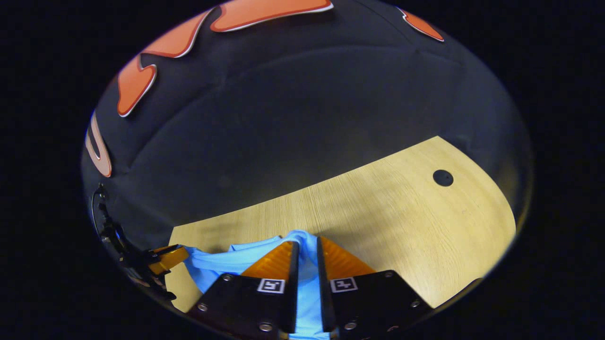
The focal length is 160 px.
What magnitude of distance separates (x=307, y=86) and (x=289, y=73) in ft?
0.096

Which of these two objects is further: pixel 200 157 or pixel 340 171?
pixel 340 171

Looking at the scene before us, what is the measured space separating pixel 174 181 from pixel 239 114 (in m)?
0.232

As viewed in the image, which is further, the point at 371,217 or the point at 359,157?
the point at 359,157

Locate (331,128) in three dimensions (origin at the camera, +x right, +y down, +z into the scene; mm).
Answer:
(44, -80, 224)

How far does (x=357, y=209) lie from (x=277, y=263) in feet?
0.703

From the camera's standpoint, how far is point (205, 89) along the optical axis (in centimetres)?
12.8

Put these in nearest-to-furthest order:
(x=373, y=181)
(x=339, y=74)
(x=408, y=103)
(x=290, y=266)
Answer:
(x=290, y=266)
(x=339, y=74)
(x=408, y=103)
(x=373, y=181)

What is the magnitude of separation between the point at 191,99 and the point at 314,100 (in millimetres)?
166

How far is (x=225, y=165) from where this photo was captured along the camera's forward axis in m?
0.241

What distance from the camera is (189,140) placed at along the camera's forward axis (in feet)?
0.591

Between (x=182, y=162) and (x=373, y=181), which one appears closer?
(x=182, y=162)

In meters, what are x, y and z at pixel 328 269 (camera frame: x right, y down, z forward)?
(0.017, 0.076, 0.085)

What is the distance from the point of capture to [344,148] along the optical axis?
0.269 metres

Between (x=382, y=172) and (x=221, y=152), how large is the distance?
328 mm

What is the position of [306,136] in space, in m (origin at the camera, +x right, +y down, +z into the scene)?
(0.004, -0.066, 0.229)

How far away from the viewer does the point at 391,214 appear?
22.9 centimetres

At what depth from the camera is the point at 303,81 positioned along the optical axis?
0.153 metres

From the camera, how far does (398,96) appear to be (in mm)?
182

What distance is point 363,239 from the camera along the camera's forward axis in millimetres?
217

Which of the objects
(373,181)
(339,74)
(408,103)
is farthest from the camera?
(373,181)

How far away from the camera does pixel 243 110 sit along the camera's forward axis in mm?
169

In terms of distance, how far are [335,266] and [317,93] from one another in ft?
0.689
